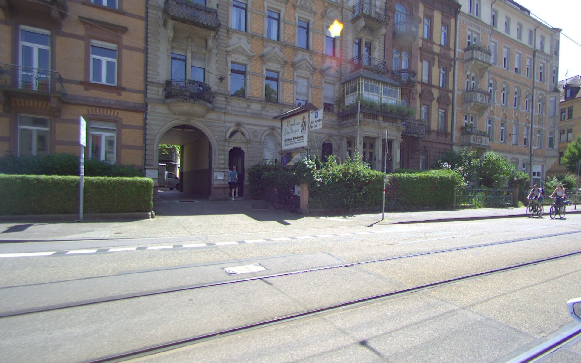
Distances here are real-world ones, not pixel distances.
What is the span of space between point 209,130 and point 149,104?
3185 millimetres

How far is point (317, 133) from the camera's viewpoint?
2042cm

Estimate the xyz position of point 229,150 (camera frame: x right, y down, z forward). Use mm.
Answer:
(-3888, -1991, 18362)

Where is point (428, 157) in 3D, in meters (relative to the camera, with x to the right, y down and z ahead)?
(11.93, -2.24, 26.18)

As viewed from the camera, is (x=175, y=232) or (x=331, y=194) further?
(x=331, y=194)

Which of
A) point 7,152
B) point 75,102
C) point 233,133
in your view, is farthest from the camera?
point 233,133

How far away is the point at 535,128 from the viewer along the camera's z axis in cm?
3607

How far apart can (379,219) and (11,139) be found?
51.6 ft

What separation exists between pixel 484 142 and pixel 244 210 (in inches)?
1040

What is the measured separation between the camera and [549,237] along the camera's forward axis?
27.1 feet

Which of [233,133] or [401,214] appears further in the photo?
[233,133]

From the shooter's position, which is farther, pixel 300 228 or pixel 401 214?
pixel 401 214

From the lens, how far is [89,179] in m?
9.34

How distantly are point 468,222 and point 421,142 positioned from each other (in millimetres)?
15604

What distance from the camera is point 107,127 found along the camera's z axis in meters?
14.8

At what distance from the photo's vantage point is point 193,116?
53.0ft

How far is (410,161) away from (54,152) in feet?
76.7

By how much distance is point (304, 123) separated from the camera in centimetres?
1325

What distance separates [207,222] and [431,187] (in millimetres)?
13202

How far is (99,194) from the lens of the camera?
31.3ft

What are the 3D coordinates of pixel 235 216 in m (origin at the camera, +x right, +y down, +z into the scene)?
(-2.04, 1.13, 10.56)

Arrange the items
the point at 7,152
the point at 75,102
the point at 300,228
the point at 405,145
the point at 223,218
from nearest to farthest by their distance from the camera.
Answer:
the point at 300,228 < the point at 223,218 < the point at 7,152 < the point at 75,102 < the point at 405,145

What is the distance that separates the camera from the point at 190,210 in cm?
1169
